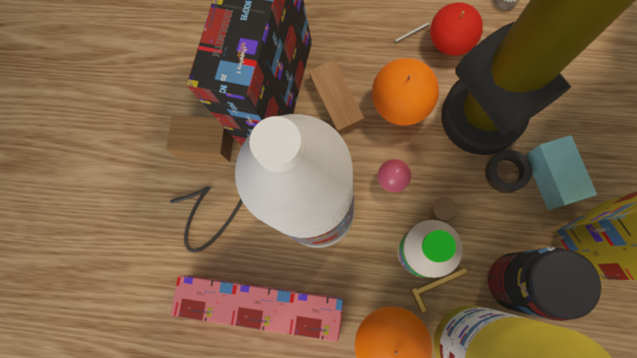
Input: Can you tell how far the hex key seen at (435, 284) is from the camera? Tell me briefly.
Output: Looks like 541 mm.
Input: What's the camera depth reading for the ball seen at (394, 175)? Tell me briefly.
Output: About 539 mm from the camera.
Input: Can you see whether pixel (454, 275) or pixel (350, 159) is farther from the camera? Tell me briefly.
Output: Farther: pixel (454, 275)
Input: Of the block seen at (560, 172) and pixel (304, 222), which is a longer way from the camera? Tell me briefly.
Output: Looks like the block seen at (560, 172).
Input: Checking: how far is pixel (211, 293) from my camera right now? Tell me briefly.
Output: 531 mm, roughly.
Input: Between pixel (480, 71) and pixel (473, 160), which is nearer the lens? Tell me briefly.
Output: pixel (480, 71)
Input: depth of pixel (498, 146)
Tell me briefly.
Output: Around 543 mm.
